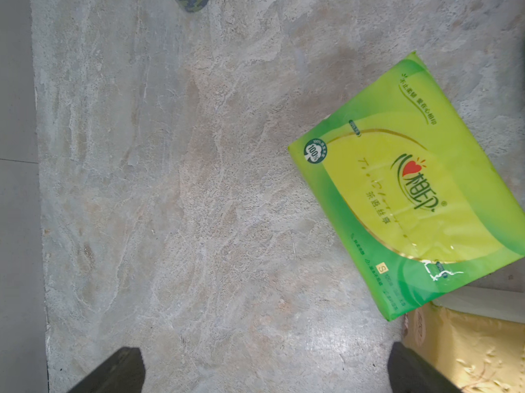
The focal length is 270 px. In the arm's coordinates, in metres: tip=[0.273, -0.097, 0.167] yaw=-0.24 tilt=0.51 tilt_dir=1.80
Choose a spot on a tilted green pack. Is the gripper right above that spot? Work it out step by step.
Tilted green pack: pixel (413, 189)
Where the gripper would land: (310, 259)
Error right in the picture ≈ 0.067 m
Error up in the picture ≈ 0.058 m
Picture right, in the arm's axes = (cos(yaw), sin(yaw)) = (cos(-0.24), sin(-0.24)) = (0.971, -0.238)
Picture up, in the arm's axes = (-sin(yaw), cos(yaw)) = (0.238, 0.971)
Move = error right × picture right + error up × picture up = 0.067 × (0.971, -0.238) + 0.058 × (0.238, 0.971) = (0.079, 0.040) m
Target = tip + move = (0.273, -0.097) + (0.079, 0.040) = (0.352, -0.057) m
Length of the move = √(0.079² + 0.040²) = 0.089 m
Lined up (within 0.02 m)? 0.089 ≥ 0.02, so no
